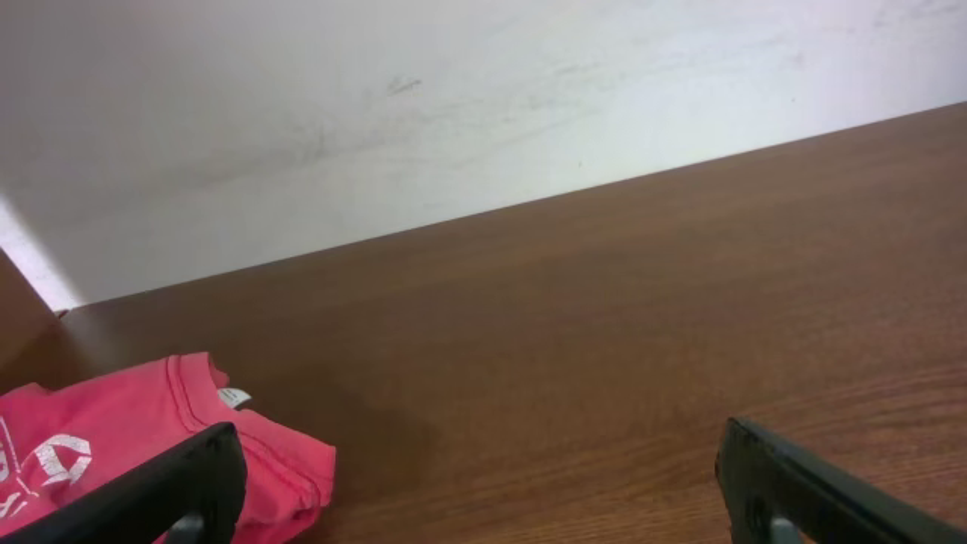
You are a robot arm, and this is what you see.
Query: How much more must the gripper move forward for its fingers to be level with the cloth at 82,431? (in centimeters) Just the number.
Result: 12.9
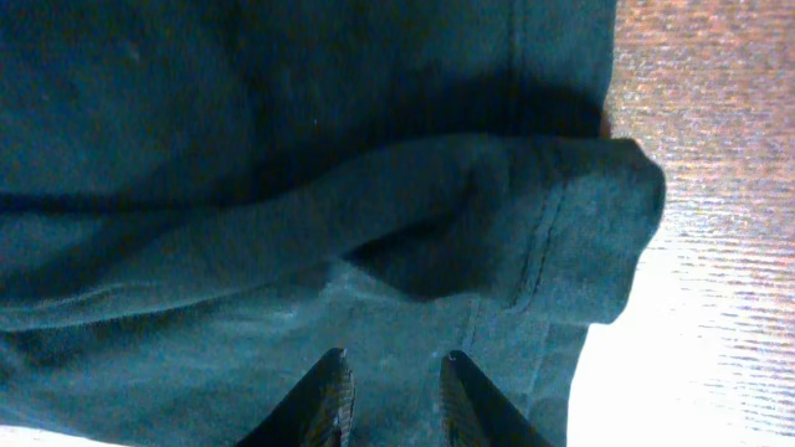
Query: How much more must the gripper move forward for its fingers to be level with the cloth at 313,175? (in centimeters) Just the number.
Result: 3.8
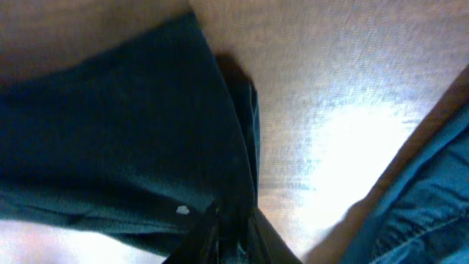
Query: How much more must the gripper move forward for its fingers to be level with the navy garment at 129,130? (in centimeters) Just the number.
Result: 10.4
